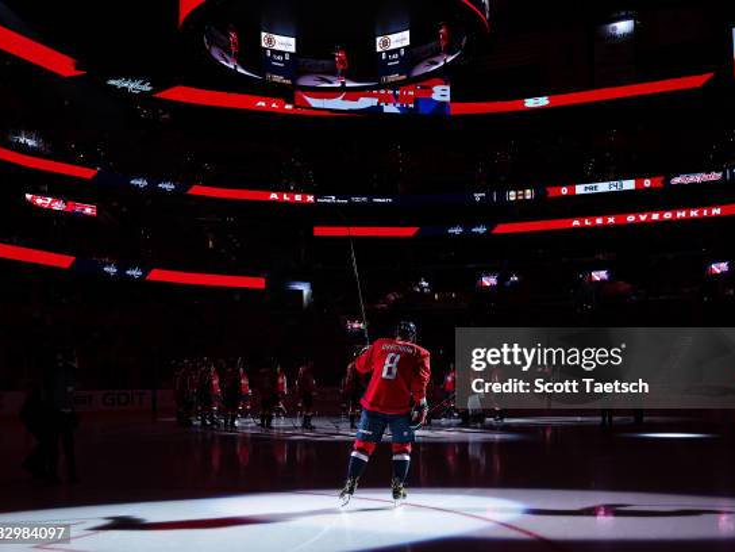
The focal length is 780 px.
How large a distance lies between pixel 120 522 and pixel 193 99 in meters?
39.0

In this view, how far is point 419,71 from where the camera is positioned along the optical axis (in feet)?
62.6

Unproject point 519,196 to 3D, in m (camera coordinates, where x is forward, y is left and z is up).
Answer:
(43.51, -8.53, 4.43)

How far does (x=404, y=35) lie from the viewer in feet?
62.9

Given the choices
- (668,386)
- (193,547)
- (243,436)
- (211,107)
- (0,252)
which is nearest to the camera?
(193,547)

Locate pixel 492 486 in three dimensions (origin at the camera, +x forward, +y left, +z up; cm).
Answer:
(939, -151, -254)

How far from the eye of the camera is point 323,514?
7.37 meters

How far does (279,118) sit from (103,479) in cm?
3801

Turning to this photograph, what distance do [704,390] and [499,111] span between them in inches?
963

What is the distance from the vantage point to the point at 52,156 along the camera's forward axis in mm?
38054

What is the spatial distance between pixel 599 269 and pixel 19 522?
36948 millimetres

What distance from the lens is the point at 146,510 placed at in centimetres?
771

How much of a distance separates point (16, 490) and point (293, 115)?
126 ft

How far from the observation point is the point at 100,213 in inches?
1649

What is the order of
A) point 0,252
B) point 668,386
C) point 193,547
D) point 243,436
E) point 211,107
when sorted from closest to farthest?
1. point 193,547
2. point 243,436
3. point 668,386
4. point 0,252
5. point 211,107

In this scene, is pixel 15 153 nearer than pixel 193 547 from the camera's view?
No

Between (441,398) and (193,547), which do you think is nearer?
(193,547)

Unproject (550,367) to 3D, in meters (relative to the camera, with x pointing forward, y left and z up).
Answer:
(26.96, -6.37, -3.17)

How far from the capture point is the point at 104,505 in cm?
813

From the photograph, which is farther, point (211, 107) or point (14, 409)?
point (211, 107)

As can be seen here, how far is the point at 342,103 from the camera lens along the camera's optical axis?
38.6 m

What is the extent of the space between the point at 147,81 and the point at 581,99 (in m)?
23.3

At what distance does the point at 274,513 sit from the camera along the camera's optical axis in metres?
7.47
